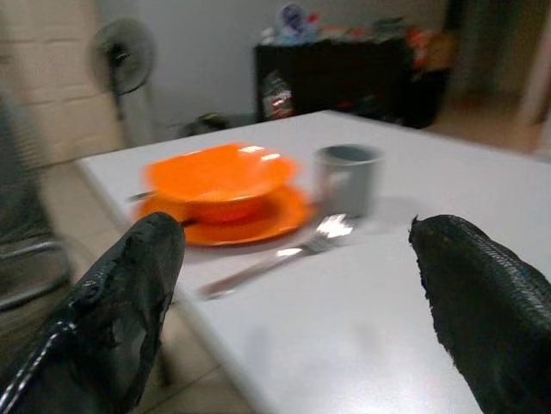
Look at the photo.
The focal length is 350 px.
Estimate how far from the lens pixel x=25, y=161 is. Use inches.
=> 32.9in.
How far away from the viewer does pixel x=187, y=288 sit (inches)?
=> 13.5in.
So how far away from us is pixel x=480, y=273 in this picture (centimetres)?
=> 7.0cm.
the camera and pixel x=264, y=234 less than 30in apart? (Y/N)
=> Y.
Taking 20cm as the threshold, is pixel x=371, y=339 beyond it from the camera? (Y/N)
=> Y.
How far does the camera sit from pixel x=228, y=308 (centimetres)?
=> 31.5cm.
